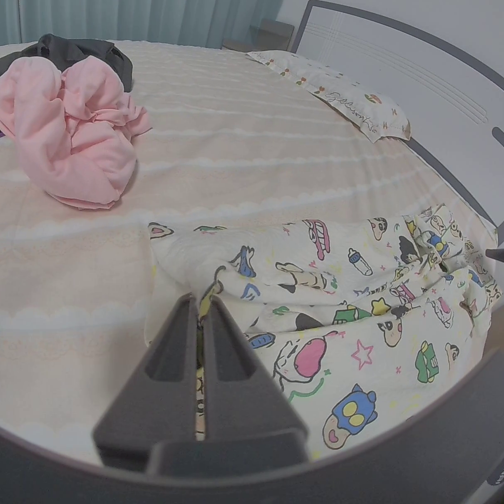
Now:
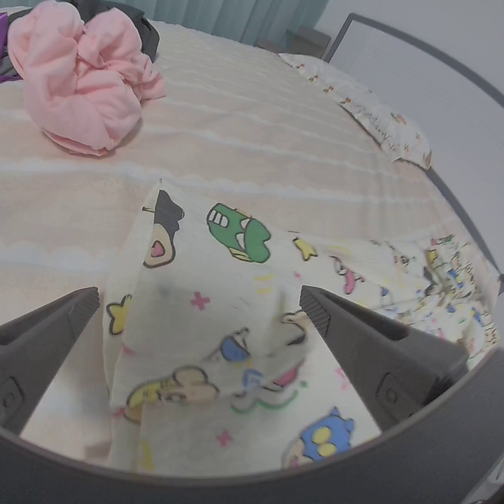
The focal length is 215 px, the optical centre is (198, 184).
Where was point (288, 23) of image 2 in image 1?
[250, 19]
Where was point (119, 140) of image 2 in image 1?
[123, 188]
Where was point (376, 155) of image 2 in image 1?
[357, 139]
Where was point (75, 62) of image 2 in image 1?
[65, 121]
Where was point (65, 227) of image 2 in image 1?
[98, 285]
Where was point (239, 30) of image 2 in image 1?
[203, 33]
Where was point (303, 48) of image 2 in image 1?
[268, 41]
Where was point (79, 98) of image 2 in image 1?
[77, 157]
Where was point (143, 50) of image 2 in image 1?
[119, 81]
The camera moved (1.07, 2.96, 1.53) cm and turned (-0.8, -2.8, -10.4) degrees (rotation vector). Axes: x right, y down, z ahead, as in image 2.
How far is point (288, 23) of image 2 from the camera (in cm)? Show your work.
In image 1: (250, 19)
Lens distortion: too large to triangulate
Estimated depth ≈ 124.4 cm
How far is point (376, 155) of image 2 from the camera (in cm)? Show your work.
In image 1: (357, 139)
Lens distortion: too large to triangulate
Estimated depth ≈ 43.7 cm
